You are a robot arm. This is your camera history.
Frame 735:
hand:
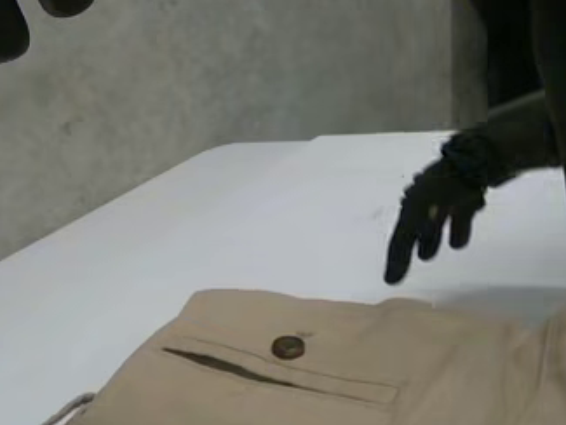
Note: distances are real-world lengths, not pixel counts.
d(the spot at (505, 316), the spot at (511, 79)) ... 163.8 cm
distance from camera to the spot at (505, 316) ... 41.6 cm
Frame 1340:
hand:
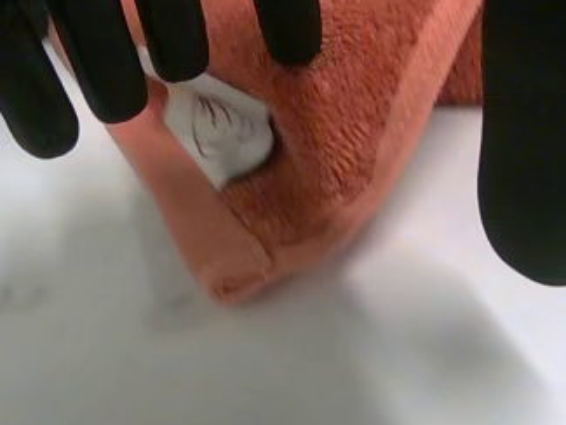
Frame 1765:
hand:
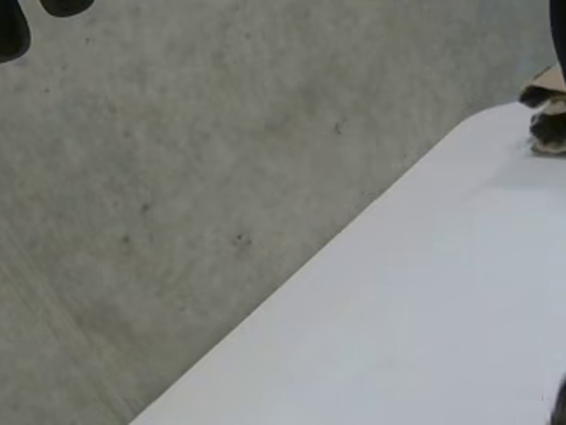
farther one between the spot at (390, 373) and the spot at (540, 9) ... the spot at (540, 9)
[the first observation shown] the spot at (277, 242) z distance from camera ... 59.8 cm
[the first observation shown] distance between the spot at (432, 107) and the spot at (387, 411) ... 138.2 cm
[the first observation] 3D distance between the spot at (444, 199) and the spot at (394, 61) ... 115.1 cm
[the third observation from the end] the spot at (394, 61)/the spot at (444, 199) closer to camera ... the spot at (444, 199)
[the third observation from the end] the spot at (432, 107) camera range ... 161.8 cm
